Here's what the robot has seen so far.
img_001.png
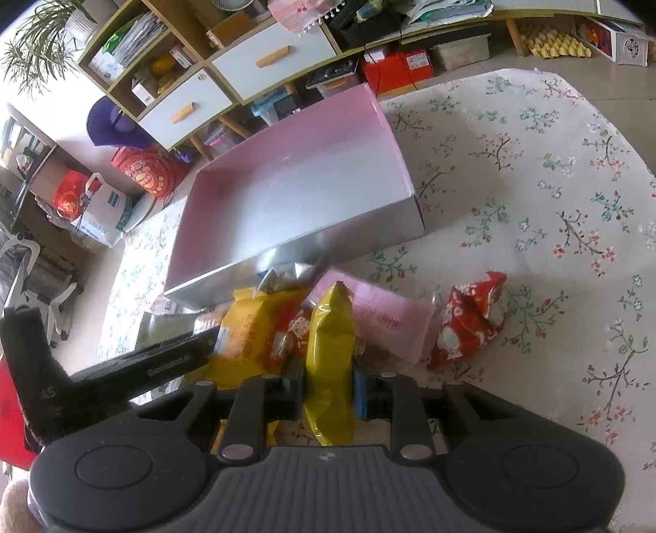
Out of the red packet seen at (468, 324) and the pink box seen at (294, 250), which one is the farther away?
The pink box is farther.
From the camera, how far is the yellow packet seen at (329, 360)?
The yellow packet seen at (329, 360) sits about 11.3 cm away.
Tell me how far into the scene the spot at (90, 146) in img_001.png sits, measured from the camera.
I'd say 115.9 cm.
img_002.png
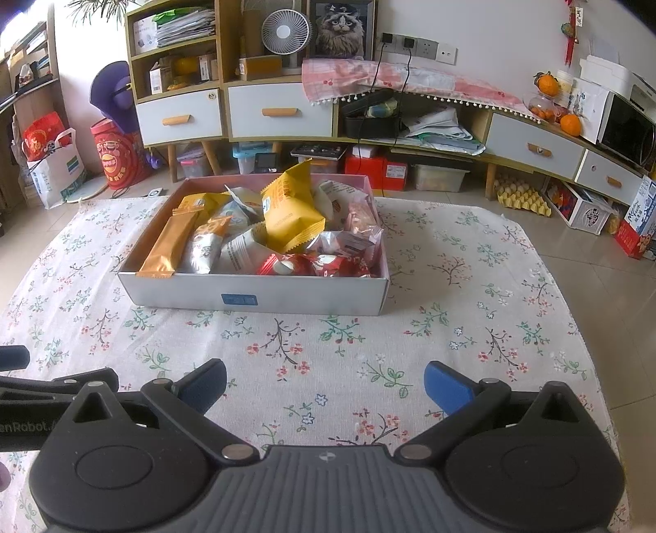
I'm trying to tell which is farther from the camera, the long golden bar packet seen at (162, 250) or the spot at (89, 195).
The spot at (89, 195), by depth.
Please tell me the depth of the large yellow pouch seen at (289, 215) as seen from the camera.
27.6 cm or so.
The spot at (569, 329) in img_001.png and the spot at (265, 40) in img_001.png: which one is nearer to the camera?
The spot at (569, 329) in img_001.png is nearer.
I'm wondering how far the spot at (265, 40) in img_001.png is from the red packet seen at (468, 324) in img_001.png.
My estimate is 98.4 cm.
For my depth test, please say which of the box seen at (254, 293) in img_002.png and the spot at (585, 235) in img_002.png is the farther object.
The spot at (585, 235) in img_002.png, I'd say.
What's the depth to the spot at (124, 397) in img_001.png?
13.9 cm from the camera.
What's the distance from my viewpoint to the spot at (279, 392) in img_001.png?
The camera is 9.6 cm from the spot at (279, 392) in img_001.png.
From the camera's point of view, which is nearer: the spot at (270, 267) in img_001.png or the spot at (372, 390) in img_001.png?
The spot at (372, 390) in img_001.png, it seems.
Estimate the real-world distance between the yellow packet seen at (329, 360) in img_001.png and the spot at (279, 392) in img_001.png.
They're about 2.5 cm apart.
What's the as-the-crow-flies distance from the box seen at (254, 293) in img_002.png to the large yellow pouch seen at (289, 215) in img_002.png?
Just about 8.0 cm.
